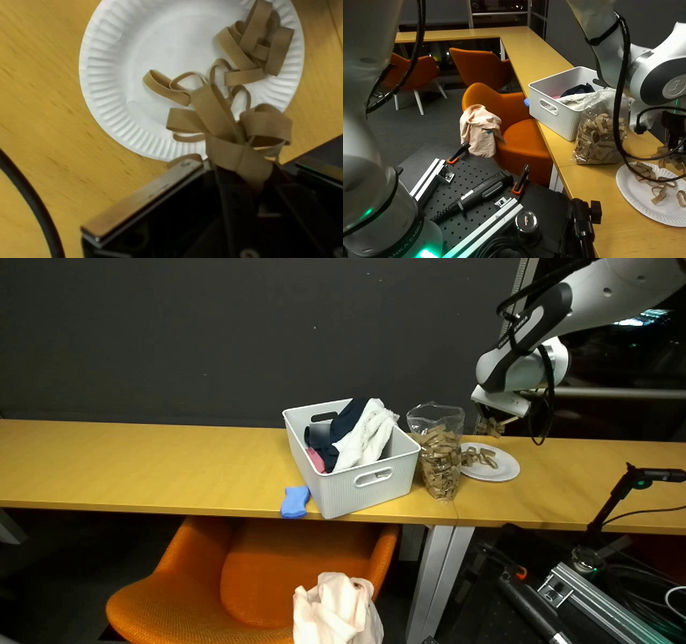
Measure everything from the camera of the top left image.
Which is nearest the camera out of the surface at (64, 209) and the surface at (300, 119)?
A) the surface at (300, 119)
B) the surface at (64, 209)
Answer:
A
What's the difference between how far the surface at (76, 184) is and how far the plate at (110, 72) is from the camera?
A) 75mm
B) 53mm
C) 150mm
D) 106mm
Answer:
D
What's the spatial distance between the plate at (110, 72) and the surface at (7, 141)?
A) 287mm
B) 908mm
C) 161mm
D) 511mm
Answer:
C
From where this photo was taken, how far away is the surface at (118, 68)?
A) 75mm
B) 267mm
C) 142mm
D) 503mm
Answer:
B
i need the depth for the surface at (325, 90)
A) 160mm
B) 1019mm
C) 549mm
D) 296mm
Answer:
D
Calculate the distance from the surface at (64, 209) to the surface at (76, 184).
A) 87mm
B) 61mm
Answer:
B
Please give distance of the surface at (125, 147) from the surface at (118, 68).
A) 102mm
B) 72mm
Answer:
A
